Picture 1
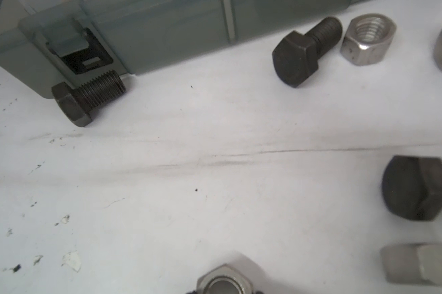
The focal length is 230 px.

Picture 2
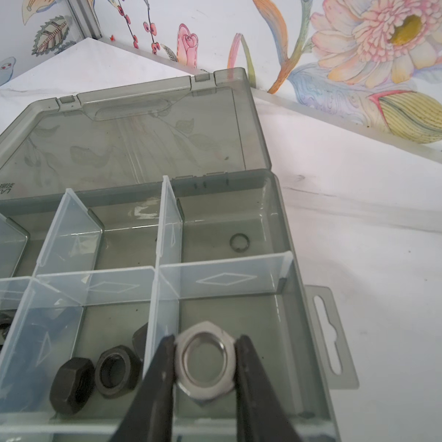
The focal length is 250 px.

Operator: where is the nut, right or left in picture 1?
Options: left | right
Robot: right
